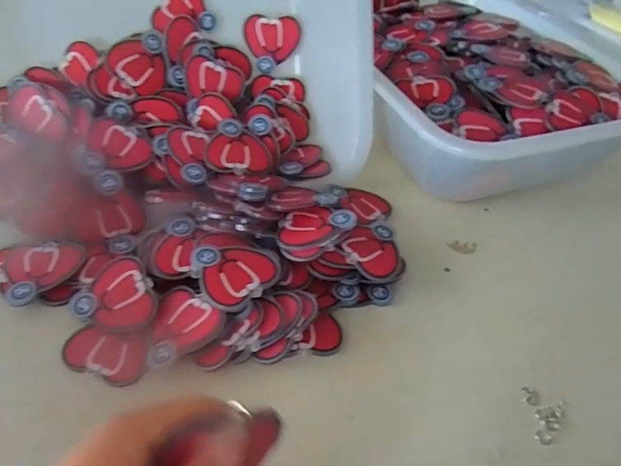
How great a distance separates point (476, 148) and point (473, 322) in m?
0.124

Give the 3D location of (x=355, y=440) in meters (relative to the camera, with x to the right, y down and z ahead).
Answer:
(0.024, 0.114, 0.279)

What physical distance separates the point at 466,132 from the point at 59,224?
0.315 meters

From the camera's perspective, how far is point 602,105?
0.433 meters

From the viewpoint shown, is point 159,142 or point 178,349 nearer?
point 178,349

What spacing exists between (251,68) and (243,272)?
0.698ft

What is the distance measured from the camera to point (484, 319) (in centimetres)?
34.9

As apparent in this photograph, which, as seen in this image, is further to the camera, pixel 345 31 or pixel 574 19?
pixel 574 19

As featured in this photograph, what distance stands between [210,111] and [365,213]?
0.154m

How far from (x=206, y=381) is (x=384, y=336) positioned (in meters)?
0.116

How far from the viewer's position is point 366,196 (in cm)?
41.8

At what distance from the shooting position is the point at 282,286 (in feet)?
1.100

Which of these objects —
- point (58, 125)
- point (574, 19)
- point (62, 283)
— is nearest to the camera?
point (62, 283)

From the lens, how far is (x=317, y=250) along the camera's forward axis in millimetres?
337

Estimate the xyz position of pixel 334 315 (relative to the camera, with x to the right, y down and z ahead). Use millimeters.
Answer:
(15, 54, 335)

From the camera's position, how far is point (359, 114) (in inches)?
16.32

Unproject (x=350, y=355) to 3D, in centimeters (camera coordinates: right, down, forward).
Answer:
(2.5, 7.6, 31.5)

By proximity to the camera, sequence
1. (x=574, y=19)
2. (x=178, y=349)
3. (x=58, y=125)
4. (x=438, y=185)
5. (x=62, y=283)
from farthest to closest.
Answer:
(x=574, y=19), (x=438, y=185), (x=58, y=125), (x=62, y=283), (x=178, y=349)

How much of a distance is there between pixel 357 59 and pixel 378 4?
23.9cm

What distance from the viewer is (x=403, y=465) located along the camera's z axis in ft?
0.883

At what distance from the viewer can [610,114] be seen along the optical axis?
0.427 metres

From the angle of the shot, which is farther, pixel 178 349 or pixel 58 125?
pixel 58 125

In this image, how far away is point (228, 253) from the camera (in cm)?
32.9
